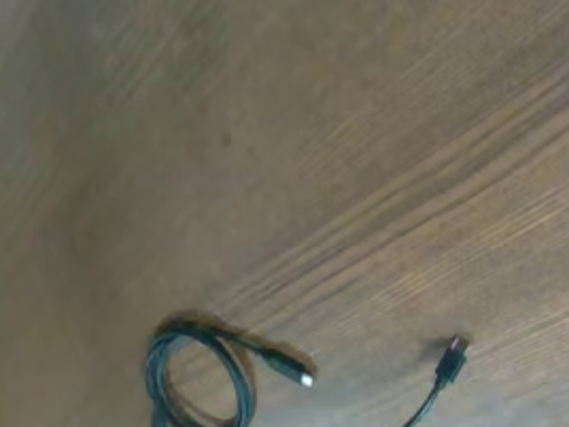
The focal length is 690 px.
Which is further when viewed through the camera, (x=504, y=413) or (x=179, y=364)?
(x=179, y=364)

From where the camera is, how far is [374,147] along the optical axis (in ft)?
1.20

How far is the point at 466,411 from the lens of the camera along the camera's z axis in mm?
384

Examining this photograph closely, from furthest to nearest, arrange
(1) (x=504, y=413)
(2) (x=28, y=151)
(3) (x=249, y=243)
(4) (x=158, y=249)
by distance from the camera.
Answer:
(2) (x=28, y=151) → (4) (x=158, y=249) → (3) (x=249, y=243) → (1) (x=504, y=413)

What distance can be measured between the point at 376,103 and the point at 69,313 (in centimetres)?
31.3

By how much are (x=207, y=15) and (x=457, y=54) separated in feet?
0.48

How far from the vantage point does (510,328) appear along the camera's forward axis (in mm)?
358

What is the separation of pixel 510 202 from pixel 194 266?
0.678 feet

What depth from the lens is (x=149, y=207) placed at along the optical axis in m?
0.46

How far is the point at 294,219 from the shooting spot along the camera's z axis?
40.4 centimetres

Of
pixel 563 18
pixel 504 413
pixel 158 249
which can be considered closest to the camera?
pixel 563 18

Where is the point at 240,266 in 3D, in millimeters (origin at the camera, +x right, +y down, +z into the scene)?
(-28, 33, 433)

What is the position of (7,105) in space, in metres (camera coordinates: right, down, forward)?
(-0.209, -0.082, 0.504)

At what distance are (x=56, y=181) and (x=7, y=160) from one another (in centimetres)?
5.5

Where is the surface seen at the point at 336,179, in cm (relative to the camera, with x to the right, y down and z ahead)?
(2.7, -1.9, 38.3)

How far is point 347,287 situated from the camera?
0.40m

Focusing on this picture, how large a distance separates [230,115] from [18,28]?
188 millimetres

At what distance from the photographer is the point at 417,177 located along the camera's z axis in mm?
359

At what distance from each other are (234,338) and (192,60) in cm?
18.0

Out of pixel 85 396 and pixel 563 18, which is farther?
pixel 85 396

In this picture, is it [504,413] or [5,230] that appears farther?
[5,230]

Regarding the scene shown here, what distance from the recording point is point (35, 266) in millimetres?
542

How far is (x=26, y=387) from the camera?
0.60 meters
